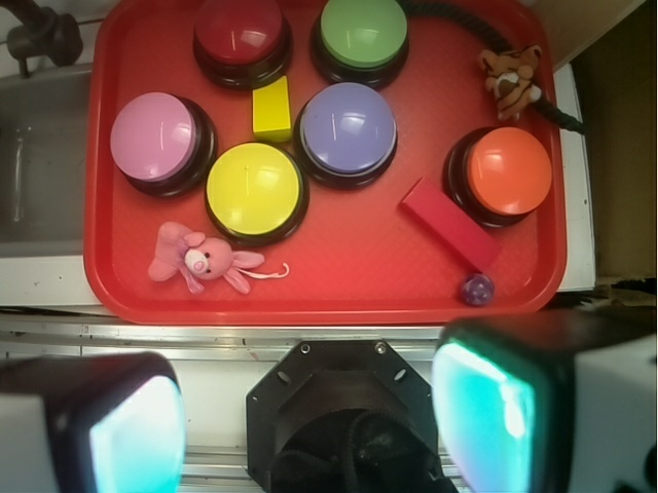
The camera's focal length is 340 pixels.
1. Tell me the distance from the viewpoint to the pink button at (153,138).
Around 0.251 m
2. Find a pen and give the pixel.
I can't see the pen here.
